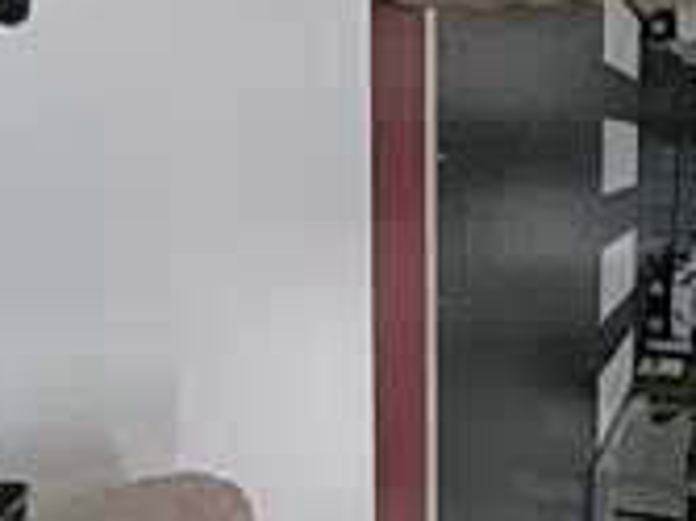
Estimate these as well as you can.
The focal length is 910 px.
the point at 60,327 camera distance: 31cm
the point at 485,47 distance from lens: 376cm
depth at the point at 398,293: 302cm
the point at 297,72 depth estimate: 45cm
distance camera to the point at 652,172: 930cm
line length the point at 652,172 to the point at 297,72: 945cm
